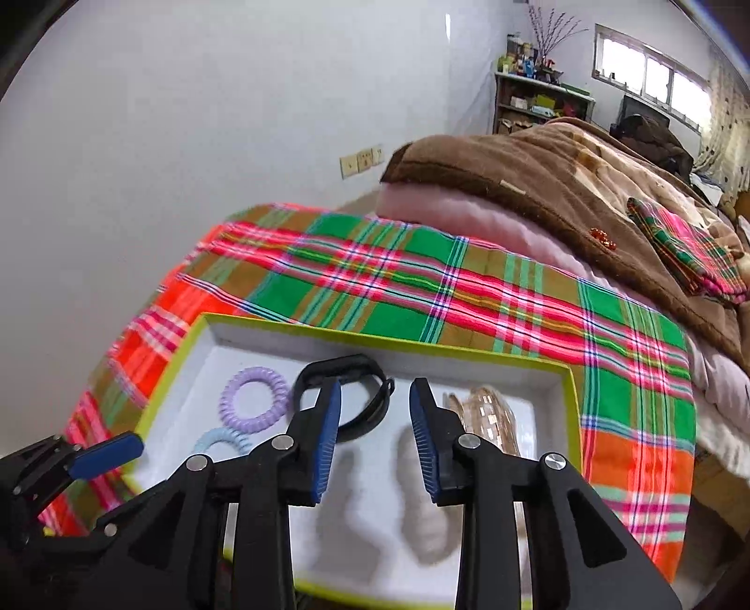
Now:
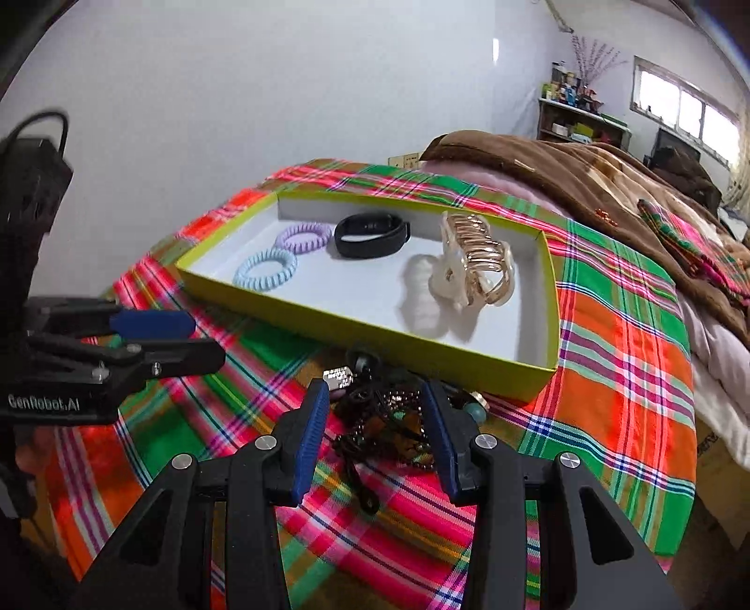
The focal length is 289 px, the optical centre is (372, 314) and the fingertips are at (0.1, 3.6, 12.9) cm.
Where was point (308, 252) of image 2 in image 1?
[265, 429]
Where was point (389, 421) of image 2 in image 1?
out of view
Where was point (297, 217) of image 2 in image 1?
[241, 345]
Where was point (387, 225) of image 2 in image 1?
[362, 377]
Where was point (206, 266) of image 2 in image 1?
[153, 442]
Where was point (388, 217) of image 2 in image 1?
[362, 362]
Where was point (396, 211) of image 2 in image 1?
[371, 351]
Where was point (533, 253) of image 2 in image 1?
[552, 384]
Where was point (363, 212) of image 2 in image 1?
[328, 356]
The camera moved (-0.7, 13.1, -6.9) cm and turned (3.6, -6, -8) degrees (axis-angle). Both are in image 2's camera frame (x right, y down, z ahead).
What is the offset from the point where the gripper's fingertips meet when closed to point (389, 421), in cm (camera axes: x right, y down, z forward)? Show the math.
Same point in image 1: out of view, so can't triangulate
Estimated depth ≈ 11.6 cm
Right of the camera ≈ 0.7 cm
Down from the camera ≈ 4.5 cm
Offset = (right, down, depth) − fingertips = (0.7, 4.5, 11.6) − (0.1, 3.6, 12.9) = (0.6, 0.9, -1.3) cm
Between the fingers? yes
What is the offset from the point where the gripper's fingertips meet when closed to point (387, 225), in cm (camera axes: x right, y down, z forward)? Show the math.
Same point in image 1: (362, 377)
Lens distortion: small
Corrected for the turn = (362, 377) rotated by (-3.6, 6, 8) degrees = (382, 396)
Shift in y = 396 − 225 = 171 px
Pixels from centre = 396 − 314 = 82 px
Depth = (focal length × move down − pixels from centre × move ahead) ÷ shift = (289 × 13.1 − 82 × (-6.9)) ÷ 171 = (3785.9 − (-565.8)) ÷ 171 = 4351.7 ÷ 171 = 25.4 cm
Right of the camera ≈ 1.4 cm
Down from the camera ≈ -8.1 cm
Offset = (right, down, depth) − fingertips = (1.4, -8.1, 25.4) − (0.1, 3.6, 12.9) = (1.3, -11.7, 12.5) cm
Between the fingers? no
